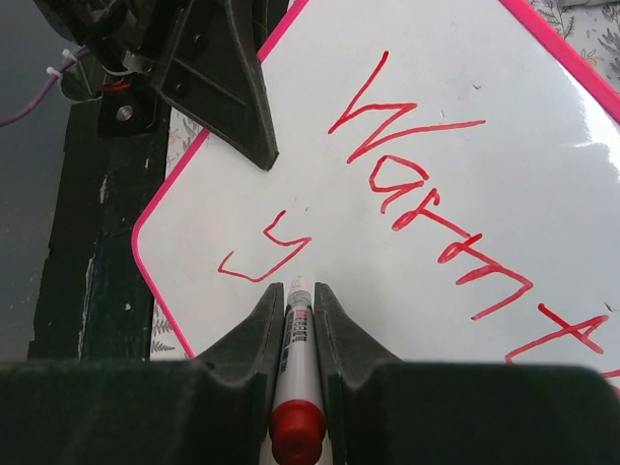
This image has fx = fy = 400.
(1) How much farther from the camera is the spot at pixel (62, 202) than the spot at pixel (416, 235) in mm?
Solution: 224 mm.
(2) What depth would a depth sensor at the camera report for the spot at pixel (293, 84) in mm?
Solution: 212 mm.
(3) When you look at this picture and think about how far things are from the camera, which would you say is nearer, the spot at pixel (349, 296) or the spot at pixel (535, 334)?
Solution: The spot at pixel (535, 334).
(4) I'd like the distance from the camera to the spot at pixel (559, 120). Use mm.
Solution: 156 mm.
